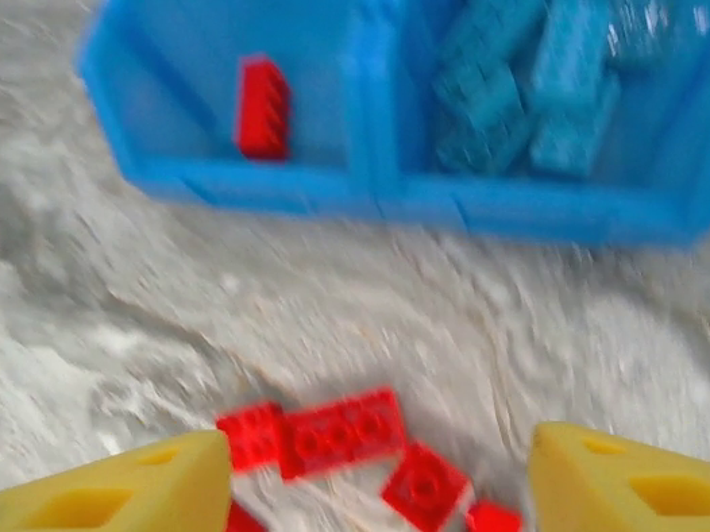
> To shift the view from the small blue brick near <567, 69> toward the red lego near <427, 488>, should the camera pan left or right? Answer in JSON.
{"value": "left"}
> Looking from the camera, on which side of the small blue brick near <567, 69> would you fail to find the red lego near <427, 488>, left or right? Answer in JSON.
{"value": "right"}
